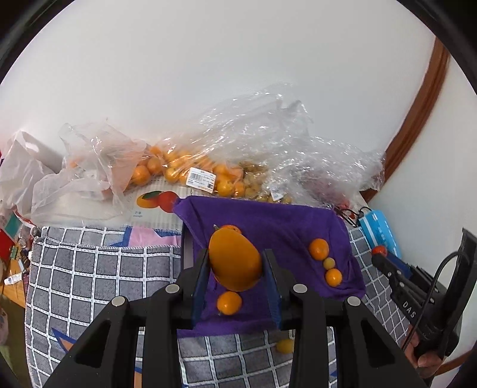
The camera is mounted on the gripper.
Q1. Quick one: is the large orange mango at (235, 262) under 10 centimetres wide? Write 1 for yes and 0 for no.
A1. 1

Q2. From the camera's point of view, is the large orange mango at (235, 262) or the purple cloth at (277, 221) farther away?
A2. The purple cloth.

Q3. Estimate, in the real 3D scene, the distance from the purple cloth at (277, 221) to the checked tablecloth at (89, 269). Use cm.
A3. 34.4 centimetres.

Q4. What's the distance to the small orange at (285, 345) from the camera position, in cm?
A4. 19.7 centimetres.

Q5. What's the depth to the checked tablecloth at (89, 269), in cm?
A5. 20.1 centimetres.

